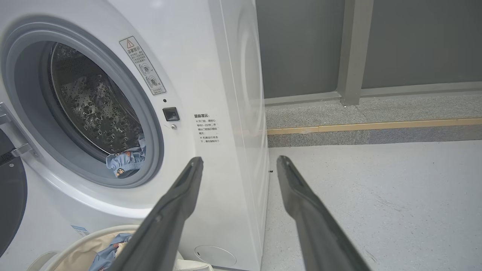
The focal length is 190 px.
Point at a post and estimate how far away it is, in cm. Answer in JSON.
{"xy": [352, 53], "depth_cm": 95.0}
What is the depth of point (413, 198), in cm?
61.6
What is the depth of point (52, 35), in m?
0.263
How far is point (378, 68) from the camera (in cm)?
102.7
